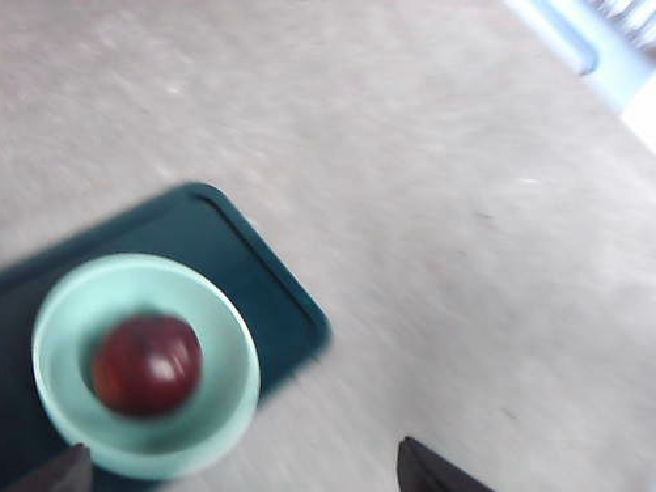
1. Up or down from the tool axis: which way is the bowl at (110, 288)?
Move down.
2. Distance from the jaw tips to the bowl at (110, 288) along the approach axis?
22.9 centimeters.
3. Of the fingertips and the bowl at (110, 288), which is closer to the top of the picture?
The bowl at (110, 288) is closer to the top edge than the fingertips.
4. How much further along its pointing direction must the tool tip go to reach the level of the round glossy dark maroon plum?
I'd say 19.7 centimeters.
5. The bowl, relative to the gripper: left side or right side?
From what I can see, left.
